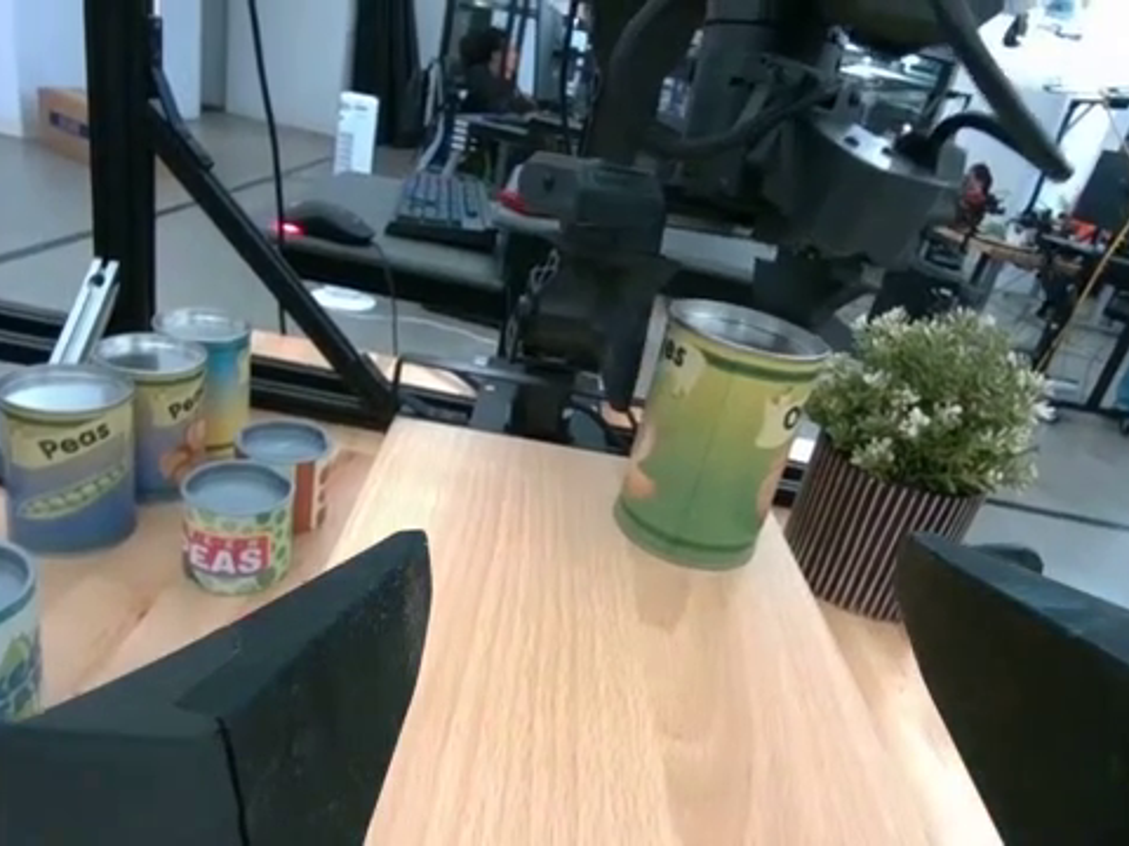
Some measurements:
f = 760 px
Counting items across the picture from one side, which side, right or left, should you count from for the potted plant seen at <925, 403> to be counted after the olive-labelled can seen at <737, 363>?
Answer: left
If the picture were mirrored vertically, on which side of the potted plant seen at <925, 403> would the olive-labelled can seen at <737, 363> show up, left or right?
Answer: left
